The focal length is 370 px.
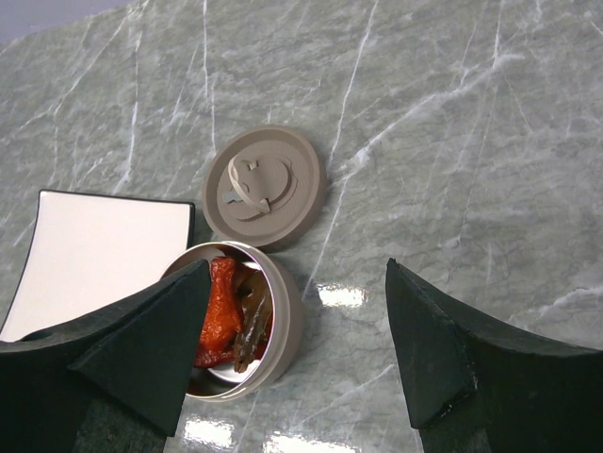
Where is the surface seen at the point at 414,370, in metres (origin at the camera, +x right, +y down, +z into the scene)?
(0.030, 0.042, 0.106)

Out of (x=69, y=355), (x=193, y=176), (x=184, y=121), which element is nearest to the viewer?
(x=69, y=355)

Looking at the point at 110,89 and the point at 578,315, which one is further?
the point at 110,89

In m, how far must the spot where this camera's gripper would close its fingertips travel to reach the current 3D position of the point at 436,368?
0.073

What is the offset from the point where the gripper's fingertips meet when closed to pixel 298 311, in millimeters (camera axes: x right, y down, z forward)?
(-2, 46, 124)

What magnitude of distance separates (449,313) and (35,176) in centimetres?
54.1

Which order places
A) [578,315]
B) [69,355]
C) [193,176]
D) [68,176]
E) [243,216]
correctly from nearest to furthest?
[69,355] < [578,315] < [243,216] < [193,176] < [68,176]

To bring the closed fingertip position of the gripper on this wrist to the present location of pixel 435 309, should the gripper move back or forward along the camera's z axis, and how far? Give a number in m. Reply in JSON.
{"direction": "back", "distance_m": 0.056}

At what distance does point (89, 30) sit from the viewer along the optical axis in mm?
513

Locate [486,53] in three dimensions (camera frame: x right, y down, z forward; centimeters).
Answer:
(14.8, -14.3, 30.5)

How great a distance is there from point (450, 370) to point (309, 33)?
0.375 metres

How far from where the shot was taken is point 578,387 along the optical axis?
46 millimetres

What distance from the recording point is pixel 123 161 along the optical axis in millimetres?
416

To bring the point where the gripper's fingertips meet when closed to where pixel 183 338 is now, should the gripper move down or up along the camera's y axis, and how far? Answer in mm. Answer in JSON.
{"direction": "down", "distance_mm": 18}

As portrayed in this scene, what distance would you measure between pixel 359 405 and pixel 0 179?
53.5 centimetres

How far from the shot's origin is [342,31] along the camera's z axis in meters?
0.362

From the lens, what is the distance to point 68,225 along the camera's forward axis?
39.1 centimetres

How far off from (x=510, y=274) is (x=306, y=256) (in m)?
0.152

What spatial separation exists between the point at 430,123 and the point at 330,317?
17.8 centimetres

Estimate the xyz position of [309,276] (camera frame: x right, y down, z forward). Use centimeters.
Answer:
(0.1, 4.3, 30.5)

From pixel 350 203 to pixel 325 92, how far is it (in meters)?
0.116

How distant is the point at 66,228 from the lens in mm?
392

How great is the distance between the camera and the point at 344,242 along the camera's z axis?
0.303m

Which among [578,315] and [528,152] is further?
[528,152]

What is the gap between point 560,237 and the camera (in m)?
0.251

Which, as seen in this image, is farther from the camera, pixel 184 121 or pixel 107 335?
pixel 184 121

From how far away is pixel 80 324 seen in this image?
0.083 meters
